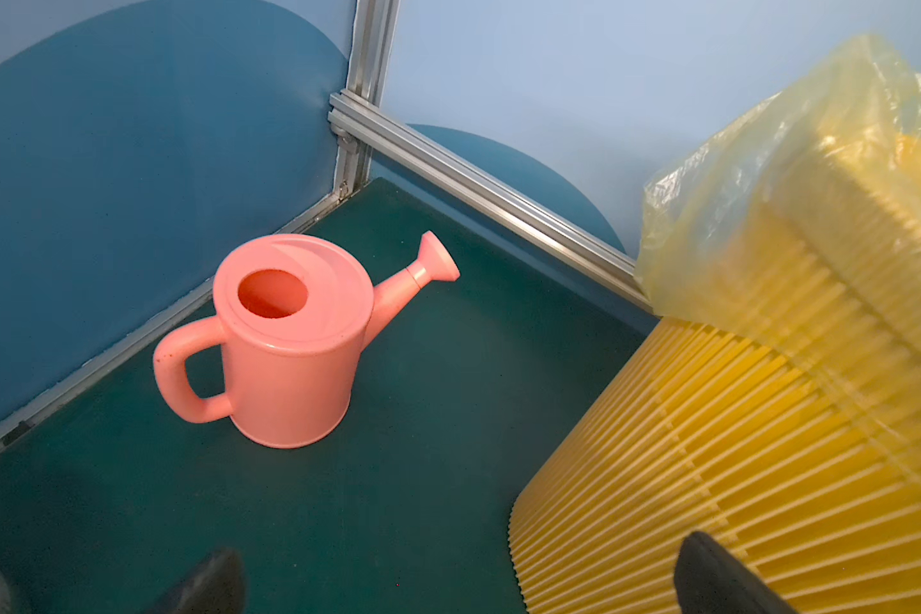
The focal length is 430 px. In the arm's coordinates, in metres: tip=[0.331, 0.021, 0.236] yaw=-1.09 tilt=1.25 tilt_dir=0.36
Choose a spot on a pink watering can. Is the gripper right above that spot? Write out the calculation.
Pink watering can: at (286, 343)
Going straight down, the gripper lands: below the image
Error right in the image ≈ -0.056 m
Error up in the image ≈ 0.132 m
Image right, in the arm's axes = (cos(yaw), sin(yaw)) = (cos(-1.09), sin(-1.09)) = (0.462, -0.887)
Image up, in the arm's axes = (-sin(yaw), cos(yaw)) = (0.887, 0.462)
Move = error right × image right + error up × image up = -0.056 × (0.462, -0.887) + 0.132 × (0.887, 0.462) = (0.091, 0.111) m
New position = tip + move = (0.331, 0.021) + (0.091, 0.111) = (0.422, 0.132) m
Length of the move = √(0.091² + 0.111²) = 0.144 m
Lined up (within 0.02 m)? 0.144 ≥ 0.02, so no
